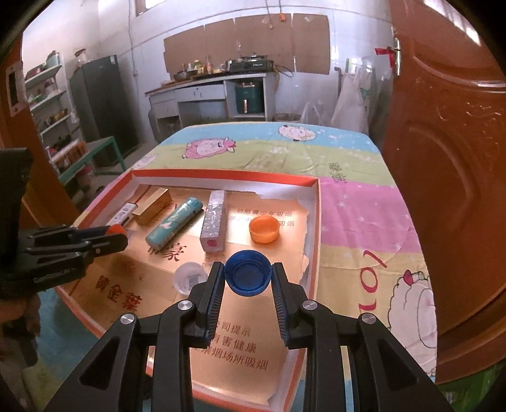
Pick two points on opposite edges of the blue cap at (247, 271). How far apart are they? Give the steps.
Real size ≈ 3.1 cm
Edge pixels: (247, 249), (247, 296)
Size in pixels = 296 - 249 = 47 px
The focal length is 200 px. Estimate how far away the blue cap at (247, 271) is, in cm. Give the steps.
Distance = focal length × real size / size in pixels = 200 × 3.1 / 47 = 13.2 cm
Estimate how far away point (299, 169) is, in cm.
29.5
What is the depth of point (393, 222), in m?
0.20
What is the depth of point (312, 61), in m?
1.32
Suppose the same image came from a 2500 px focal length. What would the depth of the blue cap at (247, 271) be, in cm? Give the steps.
Distance = focal length × real size / size in pixels = 2500 × 3.1 / 47 = 164.9 cm
